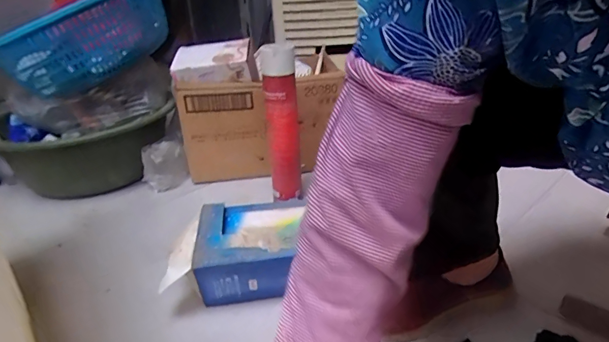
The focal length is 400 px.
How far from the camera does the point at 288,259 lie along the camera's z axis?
1.911 ft

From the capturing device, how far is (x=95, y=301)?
25.53 inches

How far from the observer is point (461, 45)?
0.710 ft

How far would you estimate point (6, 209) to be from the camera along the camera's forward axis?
2.589 feet

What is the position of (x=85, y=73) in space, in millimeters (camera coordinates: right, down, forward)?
(-457, -203, 843)

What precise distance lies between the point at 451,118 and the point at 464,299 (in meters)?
0.40

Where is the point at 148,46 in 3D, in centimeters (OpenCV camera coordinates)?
(-36.5, -29.2, 94.7)

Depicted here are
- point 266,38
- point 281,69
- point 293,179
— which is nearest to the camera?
point 281,69

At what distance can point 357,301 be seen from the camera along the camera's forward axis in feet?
0.97

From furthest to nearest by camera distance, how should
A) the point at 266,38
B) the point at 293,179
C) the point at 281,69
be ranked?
the point at 266,38
the point at 293,179
the point at 281,69

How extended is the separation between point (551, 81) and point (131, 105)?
36.71 inches

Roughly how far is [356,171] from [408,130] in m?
0.04

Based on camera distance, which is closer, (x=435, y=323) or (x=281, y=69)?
(x=435, y=323)

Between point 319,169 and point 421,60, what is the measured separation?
10.4 cm

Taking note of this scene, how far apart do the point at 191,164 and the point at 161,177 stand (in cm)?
7.9

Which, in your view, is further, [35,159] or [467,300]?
[35,159]

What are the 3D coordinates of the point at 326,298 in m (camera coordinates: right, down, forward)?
(0.016, 0.094, 0.297)

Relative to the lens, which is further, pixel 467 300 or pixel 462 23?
pixel 467 300

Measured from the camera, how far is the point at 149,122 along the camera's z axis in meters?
0.91

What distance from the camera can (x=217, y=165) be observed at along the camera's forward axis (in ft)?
3.08

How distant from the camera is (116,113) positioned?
0.96m

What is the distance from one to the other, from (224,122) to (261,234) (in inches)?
13.94

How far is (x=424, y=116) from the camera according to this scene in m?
0.24
